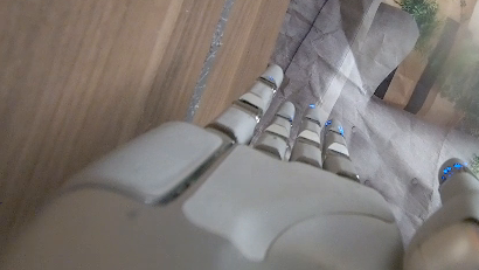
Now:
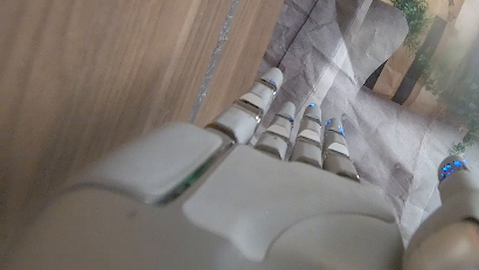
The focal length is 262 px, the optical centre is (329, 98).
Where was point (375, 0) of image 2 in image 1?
[382, 4]
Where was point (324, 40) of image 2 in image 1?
[329, 49]
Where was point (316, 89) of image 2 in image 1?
[322, 101]
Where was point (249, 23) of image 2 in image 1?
[248, 30]
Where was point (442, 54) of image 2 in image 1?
[456, 58]
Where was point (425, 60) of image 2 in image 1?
[439, 65]
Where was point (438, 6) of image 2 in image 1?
[449, 7]
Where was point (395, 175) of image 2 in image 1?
[412, 192]
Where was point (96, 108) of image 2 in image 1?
[39, 116]
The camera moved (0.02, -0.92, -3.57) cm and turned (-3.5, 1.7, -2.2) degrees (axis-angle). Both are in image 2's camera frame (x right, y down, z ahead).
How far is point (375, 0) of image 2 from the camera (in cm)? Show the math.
Match in image 1: (382, 4)
Lens distortion: small, but non-square pixels can throw off triangulation
Estimated depth ≈ 53.5 cm
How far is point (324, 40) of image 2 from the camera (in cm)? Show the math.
Match in image 1: (329, 49)
Lens distortion: small
Corrected for the turn = (329, 49) rotated by (3.5, -1.7, 2.2) degrees = (323, 32)
Shift in y = 32 − 40 = -8 px, too small to triangulate
Estimated depth ≈ 55.9 cm
